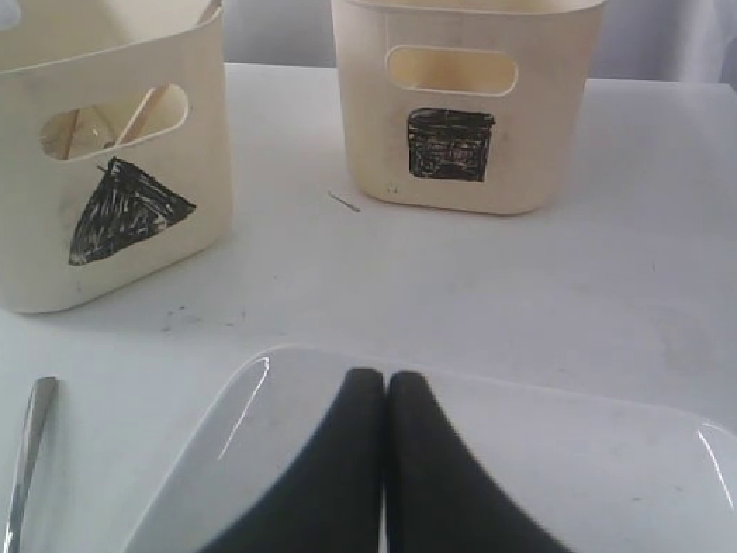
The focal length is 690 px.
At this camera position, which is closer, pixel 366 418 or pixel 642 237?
pixel 366 418

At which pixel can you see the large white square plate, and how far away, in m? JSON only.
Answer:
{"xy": [570, 473], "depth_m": 0.320}

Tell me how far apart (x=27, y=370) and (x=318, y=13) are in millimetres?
524

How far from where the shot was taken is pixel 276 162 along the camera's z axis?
0.573 meters

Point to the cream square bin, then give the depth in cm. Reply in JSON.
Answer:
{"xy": [471, 79], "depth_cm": 60.0}

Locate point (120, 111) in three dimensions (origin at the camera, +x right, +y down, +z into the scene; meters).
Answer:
(-0.191, -0.127, 0.536)

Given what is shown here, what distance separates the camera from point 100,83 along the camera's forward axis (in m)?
0.349

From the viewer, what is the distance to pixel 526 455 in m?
0.329

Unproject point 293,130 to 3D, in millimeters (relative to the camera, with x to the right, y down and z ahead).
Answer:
(-68, -133, 625)

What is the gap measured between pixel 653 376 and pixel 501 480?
10.9cm

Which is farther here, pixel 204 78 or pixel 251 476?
pixel 204 78

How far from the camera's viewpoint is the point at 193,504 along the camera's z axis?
12.29 inches

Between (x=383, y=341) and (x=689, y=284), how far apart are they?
19.5cm

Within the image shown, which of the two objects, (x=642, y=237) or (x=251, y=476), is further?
(x=642, y=237)

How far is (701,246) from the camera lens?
46.0cm

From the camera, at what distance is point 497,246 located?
1.535 ft

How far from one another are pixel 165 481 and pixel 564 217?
0.320 metres

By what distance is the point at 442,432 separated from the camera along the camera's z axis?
96 millimetres

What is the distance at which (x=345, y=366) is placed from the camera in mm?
375
